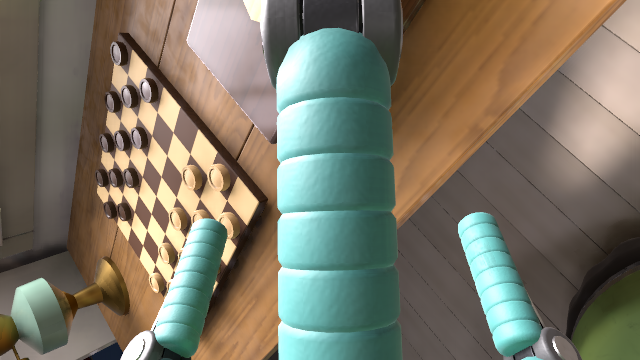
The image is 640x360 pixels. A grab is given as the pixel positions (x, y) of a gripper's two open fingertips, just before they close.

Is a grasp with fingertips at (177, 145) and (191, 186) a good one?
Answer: No

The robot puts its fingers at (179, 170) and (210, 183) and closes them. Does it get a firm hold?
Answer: Yes

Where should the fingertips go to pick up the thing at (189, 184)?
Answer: [[188, 156], [200, 198]]

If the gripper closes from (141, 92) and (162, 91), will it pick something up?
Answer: Yes

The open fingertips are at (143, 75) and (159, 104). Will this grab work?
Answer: Yes

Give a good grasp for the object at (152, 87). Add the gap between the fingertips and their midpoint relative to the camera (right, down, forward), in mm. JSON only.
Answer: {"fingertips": [[147, 68], [155, 111]], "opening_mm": 50, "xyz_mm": [-200, -106, 473]}

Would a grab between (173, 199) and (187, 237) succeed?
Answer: Yes

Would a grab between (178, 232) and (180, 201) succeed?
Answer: Yes

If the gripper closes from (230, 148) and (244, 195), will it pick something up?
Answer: No

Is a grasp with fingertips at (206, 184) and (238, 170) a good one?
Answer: Yes

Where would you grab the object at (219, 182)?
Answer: [[214, 153], [228, 199]]

